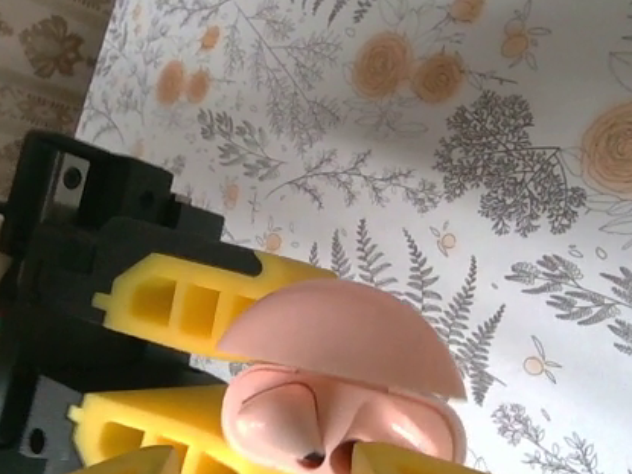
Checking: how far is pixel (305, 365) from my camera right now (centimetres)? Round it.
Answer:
Approximately 10 centimetres
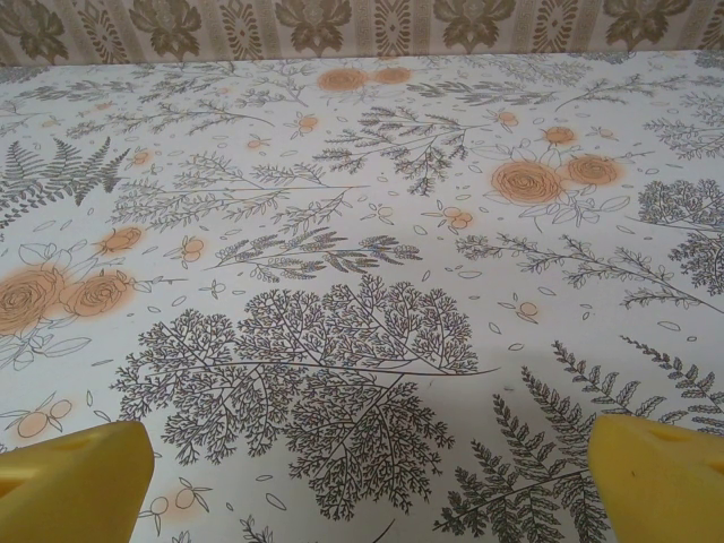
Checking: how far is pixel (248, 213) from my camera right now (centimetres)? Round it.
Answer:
Approximately 26 centimetres
